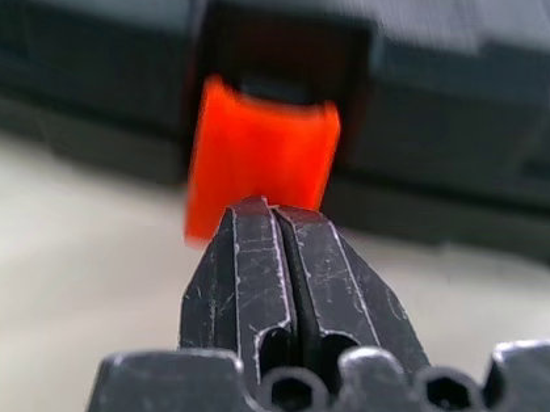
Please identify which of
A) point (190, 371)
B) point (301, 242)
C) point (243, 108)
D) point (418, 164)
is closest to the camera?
point (190, 371)

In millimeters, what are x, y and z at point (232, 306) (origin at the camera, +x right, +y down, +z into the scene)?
(-5, 12, 65)

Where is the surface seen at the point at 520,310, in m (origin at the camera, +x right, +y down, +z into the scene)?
(0.070, 0.030, 0.154)

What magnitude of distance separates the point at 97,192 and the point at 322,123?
7.7cm

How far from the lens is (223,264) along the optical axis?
73 millimetres

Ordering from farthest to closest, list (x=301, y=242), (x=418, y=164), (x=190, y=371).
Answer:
(x=418, y=164)
(x=301, y=242)
(x=190, y=371)

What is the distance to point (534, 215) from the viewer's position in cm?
13.4

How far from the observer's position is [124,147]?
135 millimetres

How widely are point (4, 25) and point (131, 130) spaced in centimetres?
3.7

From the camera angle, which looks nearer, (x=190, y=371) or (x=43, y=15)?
(x=190, y=371)

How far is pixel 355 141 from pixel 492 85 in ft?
0.099

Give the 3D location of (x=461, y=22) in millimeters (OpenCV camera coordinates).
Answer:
(40, -40, 115)

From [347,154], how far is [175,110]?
4.2 centimetres

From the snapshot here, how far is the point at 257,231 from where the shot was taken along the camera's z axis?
0.081 m

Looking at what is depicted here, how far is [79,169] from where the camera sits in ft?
0.498

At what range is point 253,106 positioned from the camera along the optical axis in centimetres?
10.3

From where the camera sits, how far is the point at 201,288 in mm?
71

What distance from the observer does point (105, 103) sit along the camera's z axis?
0.123 m

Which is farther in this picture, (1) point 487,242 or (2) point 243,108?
(1) point 487,242

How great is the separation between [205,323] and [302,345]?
0.012m

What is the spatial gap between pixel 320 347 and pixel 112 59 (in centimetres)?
8.3

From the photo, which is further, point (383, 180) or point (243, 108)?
point (383, 180)

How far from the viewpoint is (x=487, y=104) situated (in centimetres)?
11.1
